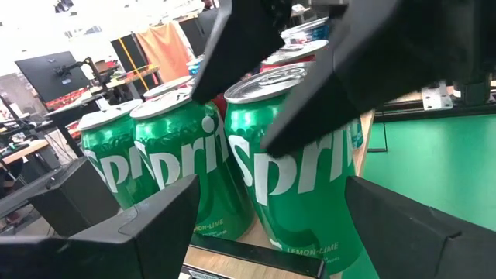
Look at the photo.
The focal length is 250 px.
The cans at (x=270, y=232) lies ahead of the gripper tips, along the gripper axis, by 1.3 inches.
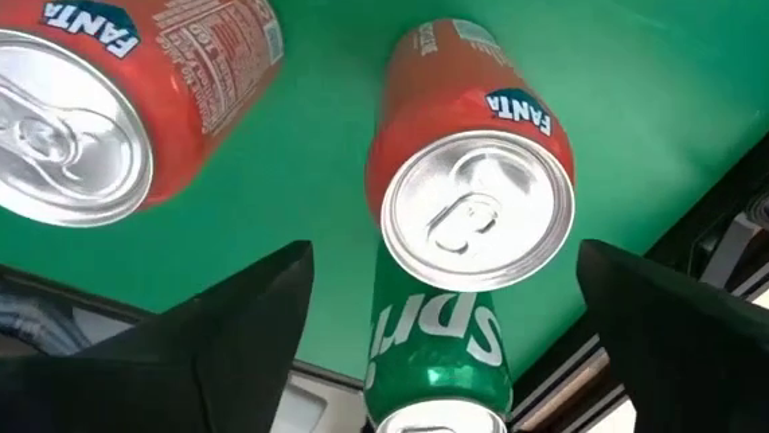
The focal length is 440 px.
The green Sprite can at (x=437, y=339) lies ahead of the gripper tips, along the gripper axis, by 2.1 inches.
